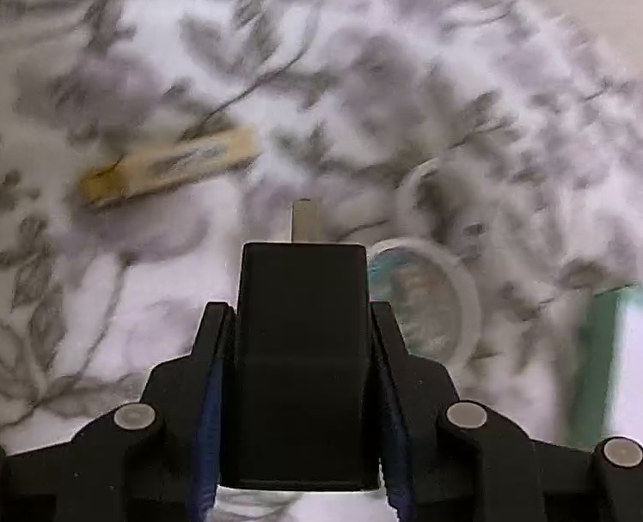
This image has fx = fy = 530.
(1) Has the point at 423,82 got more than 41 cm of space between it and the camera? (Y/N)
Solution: N.
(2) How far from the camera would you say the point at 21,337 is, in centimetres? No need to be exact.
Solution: 20 cm.
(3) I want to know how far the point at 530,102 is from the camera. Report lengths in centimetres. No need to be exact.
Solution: 34 cm.
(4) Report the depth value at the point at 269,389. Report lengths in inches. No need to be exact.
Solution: 4 in.
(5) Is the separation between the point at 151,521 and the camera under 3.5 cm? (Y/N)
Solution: N.
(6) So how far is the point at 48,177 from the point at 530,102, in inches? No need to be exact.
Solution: 12 in.
